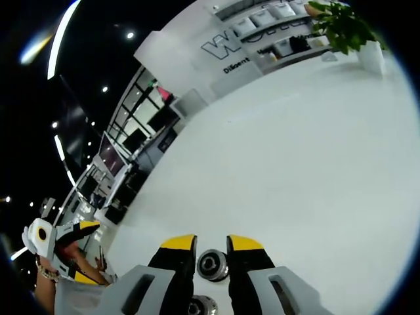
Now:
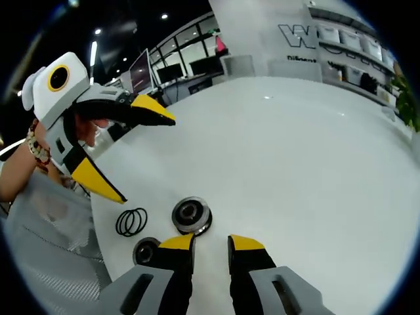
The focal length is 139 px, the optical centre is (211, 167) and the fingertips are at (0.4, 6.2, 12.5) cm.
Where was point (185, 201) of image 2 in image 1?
[203, 256]
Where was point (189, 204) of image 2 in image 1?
[207, 256]
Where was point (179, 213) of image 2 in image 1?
[202, 267]
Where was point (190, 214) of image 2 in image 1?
[210, 265]
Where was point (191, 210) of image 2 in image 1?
[211, 262]
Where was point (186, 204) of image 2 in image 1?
[205, 257]
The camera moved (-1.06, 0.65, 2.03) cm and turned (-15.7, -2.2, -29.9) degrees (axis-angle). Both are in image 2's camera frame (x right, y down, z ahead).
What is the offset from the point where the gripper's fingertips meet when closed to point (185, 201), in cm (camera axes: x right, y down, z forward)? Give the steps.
Match in image 1: (203, 256)
Lens distortion: too large to triangulate
Estimated depth ≈ 14.9 cm
Right of the camera ≈ -2.9 cm
Down from the camera ≈ 3.8 cm
Offset = (right, down, depth) − fingertips = (-2.9, 3.8, 14.9) − (0.4, 6.2, 12.5) = (-3.3, -2.4, 2.4) cm
Between the fingers? no
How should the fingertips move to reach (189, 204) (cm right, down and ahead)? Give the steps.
Match in image 1: (207, 256)
Lens distortion: too large to triangulate
Estimated depth ≈ 14.4 cm
Right of the camera ≈ -2.4 cm
Down from the camera ≈ 4.0 cm
Offset = (right, down, depth) − fingertips = (-2.4, 4.0, 14.4) − (0.4, 6.2, 12.5) = (-2.8, -2.2, 1.9) cm
Between the fingers? no
